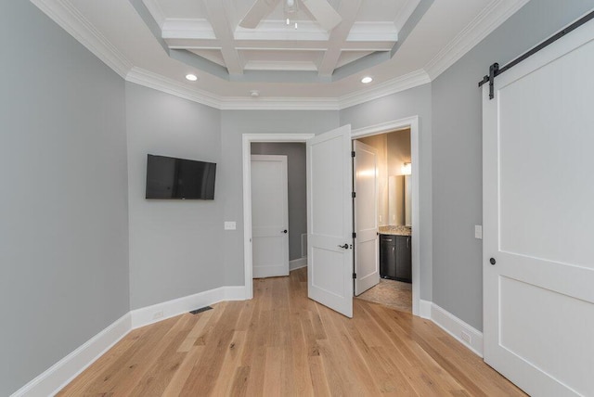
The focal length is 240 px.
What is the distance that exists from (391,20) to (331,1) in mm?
692

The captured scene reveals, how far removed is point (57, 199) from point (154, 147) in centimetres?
118

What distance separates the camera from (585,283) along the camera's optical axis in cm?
135

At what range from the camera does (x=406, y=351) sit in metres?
2.19

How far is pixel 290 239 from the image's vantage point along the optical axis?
501 centimetres

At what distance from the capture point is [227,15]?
2.06 m

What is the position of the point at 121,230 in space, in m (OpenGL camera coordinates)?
(-1.84, -0.33, -2.49)

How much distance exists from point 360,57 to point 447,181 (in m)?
1.70

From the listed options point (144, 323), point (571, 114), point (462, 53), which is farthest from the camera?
point (144, 323)

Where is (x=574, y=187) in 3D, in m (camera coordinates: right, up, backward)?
(1.64, 0.06, -1.41)

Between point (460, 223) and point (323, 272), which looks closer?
point (460, 223)

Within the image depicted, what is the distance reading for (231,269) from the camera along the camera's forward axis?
3.43 m

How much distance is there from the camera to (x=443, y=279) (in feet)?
8.46

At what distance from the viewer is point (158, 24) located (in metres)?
2.21

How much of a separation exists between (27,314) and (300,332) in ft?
7.08

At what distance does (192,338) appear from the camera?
2455mm

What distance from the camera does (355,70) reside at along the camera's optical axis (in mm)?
2795

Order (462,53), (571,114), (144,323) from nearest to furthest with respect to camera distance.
(571,114) → (462,53) → (144,323)

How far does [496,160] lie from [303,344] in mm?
2333

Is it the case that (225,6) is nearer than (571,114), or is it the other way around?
(571,114)

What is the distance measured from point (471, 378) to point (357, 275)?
1.76 meters

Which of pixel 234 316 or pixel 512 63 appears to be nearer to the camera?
pixel 512 63

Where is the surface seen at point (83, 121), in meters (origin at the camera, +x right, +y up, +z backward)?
(-1.85, 0.66, -2.06)
